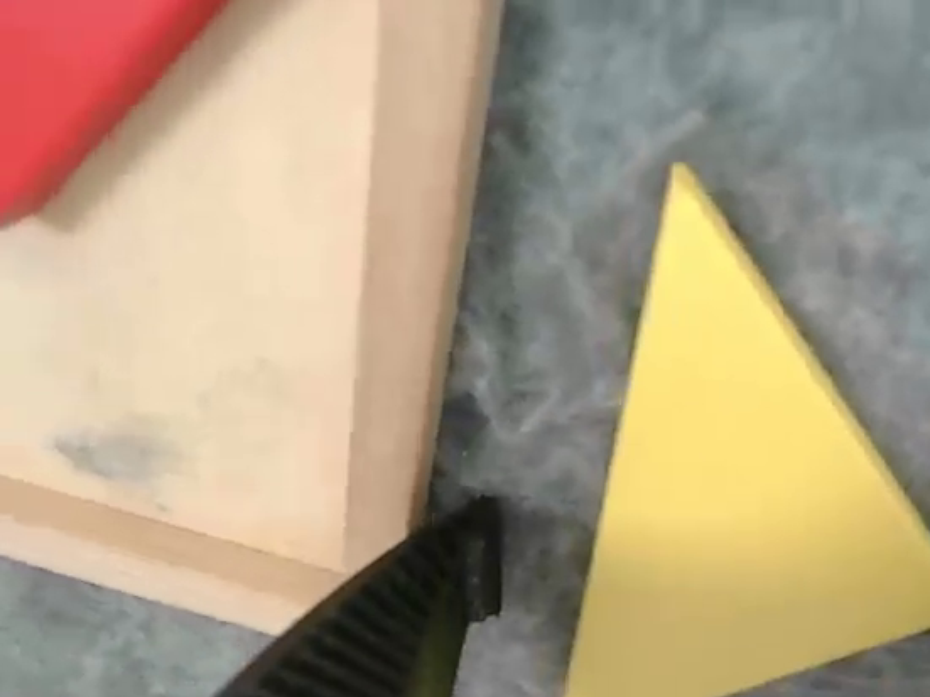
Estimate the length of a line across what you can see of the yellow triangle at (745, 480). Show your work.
Physical size ≈ 4.3 cm
Edges: (612, 454), (920, 516)
Size in pixels = sqrt((920 - 612)^2 + (516 - 454)^2) = 314 px
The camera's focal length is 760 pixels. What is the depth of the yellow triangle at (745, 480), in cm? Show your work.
Distance from the camera = focal length * physical size / size in pixels = 760 * 4.3 / 314 = 10.4 cm
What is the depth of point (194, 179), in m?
0.100
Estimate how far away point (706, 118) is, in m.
0.087
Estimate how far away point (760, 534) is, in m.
0.111
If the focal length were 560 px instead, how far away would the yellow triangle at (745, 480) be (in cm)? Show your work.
Distance from the camera = focal length * physical size / size in pixels = 560 * 4.3 / 314 = 7.7 cm
